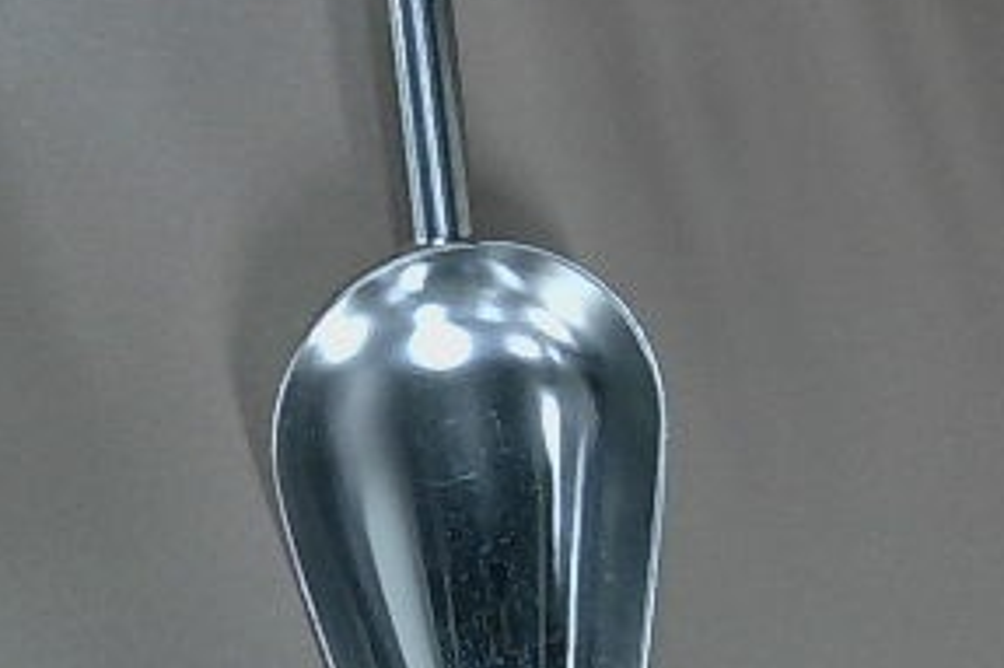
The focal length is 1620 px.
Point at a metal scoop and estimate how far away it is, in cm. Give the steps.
Pixel: (467, 438)
Edge pixels: (316, 321), (634, 321)
Size in the image = 634 − 316 = 318 px
Real size ≈ 7.6 cm
Distance from the camera = focal length × real size ÷ size in the image = 1620 × 7.6 ÷ 318 = 38.7 cm
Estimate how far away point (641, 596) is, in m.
0.405
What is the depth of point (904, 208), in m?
0.442
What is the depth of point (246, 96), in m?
0.422
